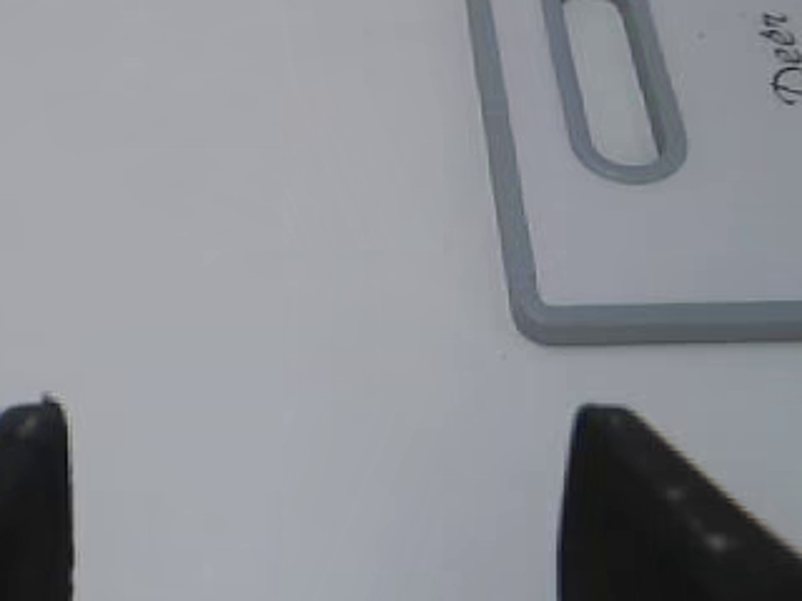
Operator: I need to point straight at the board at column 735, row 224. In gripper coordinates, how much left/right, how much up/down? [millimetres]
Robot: Right: 142 mm and down: 86 mm.
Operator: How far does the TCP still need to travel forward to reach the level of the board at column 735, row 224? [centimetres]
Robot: 27.6 cm.
